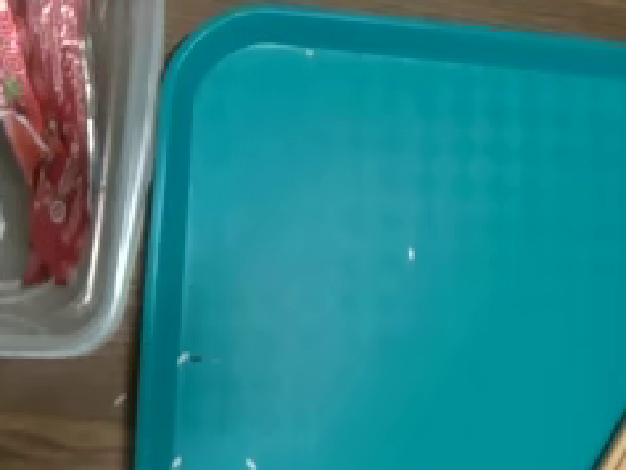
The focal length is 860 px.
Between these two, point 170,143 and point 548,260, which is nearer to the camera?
point 170,143

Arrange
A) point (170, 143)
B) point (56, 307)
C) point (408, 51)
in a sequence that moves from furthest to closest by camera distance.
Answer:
point (408, 51) → point (170, 143) → point (56, 307)

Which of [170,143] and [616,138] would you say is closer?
[170,143]

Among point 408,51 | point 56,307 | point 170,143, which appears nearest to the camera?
point 56,307

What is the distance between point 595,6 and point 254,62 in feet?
0.588

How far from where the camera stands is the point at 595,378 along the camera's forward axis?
0.406 metres

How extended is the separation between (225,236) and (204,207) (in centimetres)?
1.6

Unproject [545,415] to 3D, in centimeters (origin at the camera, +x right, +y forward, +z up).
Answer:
(10.7, 39.9, -8.2)

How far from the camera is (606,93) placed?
1.375ft

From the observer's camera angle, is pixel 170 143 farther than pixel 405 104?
No

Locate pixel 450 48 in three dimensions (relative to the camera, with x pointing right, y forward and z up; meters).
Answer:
(0.065, 0.398, 0.088)

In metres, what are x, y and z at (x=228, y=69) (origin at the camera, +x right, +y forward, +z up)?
(-0.038, 0.379, 0.074)

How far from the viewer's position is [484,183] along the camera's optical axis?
15.83 inches

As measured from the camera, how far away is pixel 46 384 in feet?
1.167

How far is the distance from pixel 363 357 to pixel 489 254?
3.01 inches

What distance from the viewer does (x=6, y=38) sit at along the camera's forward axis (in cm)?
33.3

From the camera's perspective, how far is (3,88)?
0.334 meters

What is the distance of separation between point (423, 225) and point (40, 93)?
6.92 inches

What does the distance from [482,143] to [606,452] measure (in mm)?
154

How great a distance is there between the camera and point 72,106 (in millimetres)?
332

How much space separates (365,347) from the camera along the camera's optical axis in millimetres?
384

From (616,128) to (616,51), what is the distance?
0.038m

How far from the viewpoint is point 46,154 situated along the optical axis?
334 millimetres
